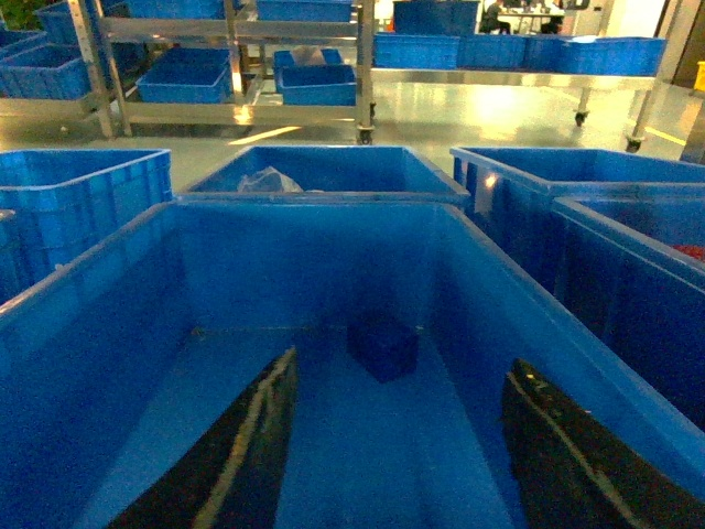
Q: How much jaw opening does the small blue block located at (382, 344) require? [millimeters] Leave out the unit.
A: 78
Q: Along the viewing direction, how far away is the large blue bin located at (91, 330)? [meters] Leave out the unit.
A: 0.317
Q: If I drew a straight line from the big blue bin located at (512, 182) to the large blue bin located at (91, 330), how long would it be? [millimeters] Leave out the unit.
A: 555
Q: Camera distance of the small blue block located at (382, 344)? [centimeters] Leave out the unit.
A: 43.7
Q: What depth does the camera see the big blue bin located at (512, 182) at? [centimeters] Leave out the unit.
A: 64.4
